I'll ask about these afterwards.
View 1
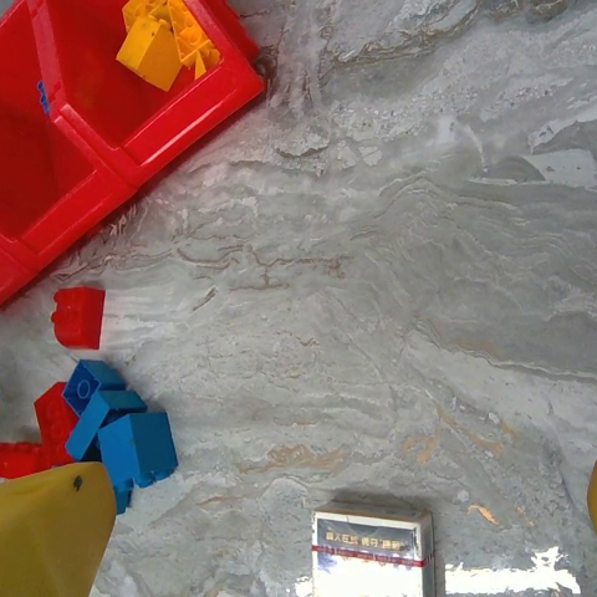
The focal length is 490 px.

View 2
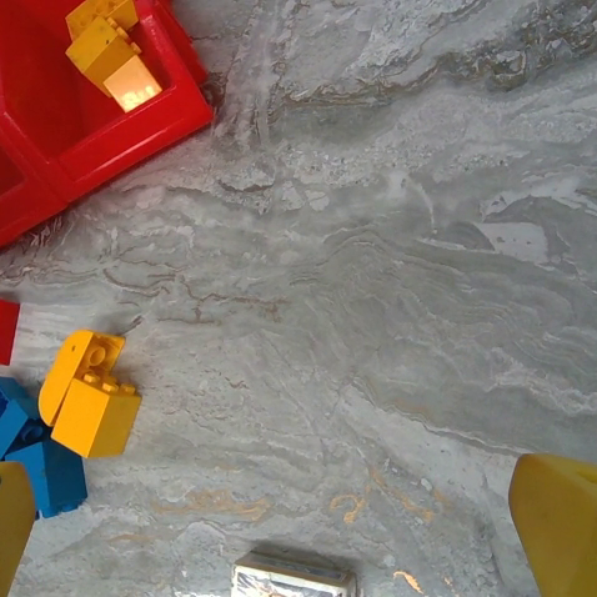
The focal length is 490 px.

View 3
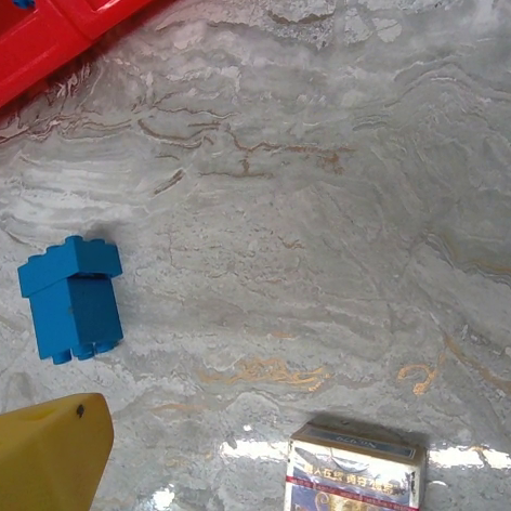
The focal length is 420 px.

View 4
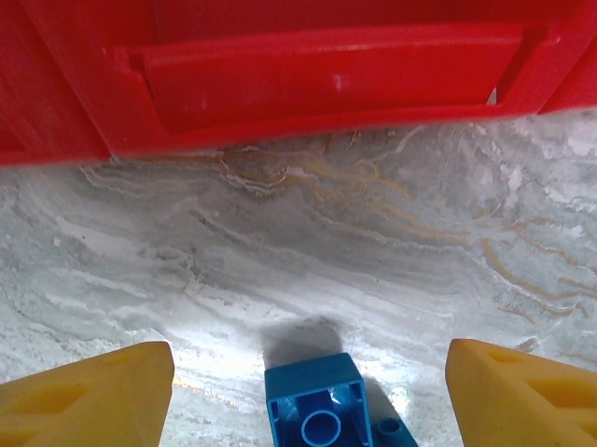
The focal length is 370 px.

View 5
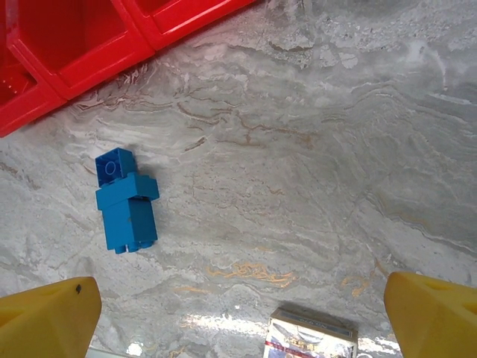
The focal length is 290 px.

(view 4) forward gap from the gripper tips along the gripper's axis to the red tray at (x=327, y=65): 0.02 m.
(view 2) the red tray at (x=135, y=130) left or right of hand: Left.
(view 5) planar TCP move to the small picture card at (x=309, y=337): Right 0.05 m / down 0.11 m.
